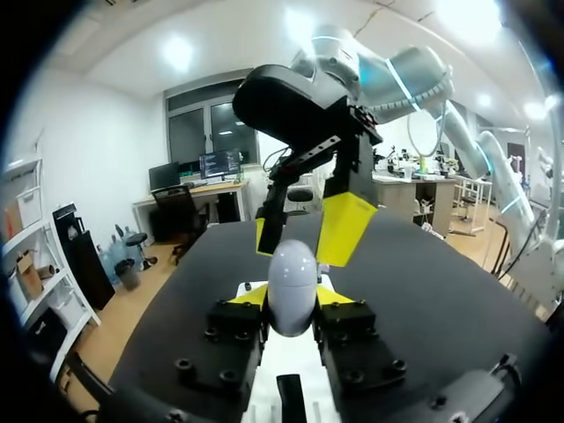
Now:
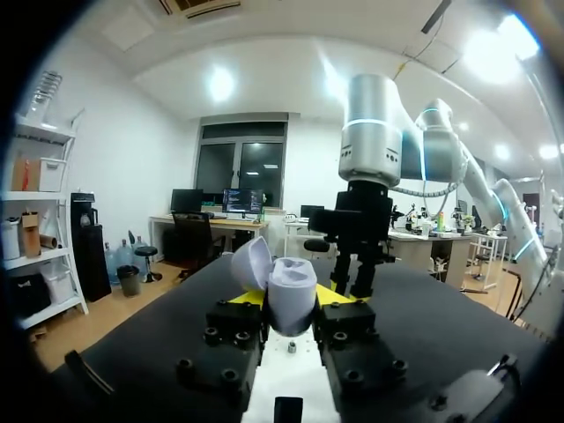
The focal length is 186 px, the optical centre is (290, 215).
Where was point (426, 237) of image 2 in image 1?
[410, 180]
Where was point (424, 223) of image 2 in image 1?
[406, 165]
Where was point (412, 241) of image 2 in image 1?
[396, 184]
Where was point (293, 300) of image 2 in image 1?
moved
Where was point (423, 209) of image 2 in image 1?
[404, 151]
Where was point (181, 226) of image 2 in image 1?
[164, 205]
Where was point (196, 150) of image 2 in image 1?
[164, 123]
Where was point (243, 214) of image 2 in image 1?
[222, 176]
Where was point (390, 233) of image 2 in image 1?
[373, 177]
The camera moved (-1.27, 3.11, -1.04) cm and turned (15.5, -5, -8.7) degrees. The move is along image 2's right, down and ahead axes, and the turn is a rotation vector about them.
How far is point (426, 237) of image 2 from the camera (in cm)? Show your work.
Match in image 1: (410, 180)
Lens distortion: too large to triangulate
Depth by eye ≈ 133.3 cm
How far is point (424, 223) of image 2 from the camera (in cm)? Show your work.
Match in image 1: (406, 165)
Lens distortion: too large to triangulate
Depth by eye ≈ 143.7 cm
